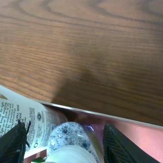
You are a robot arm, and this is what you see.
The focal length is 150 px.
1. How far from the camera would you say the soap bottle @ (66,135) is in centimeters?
13.2 cm
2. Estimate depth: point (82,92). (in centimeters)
24.5 cm
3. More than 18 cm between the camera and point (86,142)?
Nope
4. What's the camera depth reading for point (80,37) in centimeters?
27.7 cm
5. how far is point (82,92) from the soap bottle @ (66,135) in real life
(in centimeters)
11.9 cm
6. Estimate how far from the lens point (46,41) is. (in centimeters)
29.1 cm
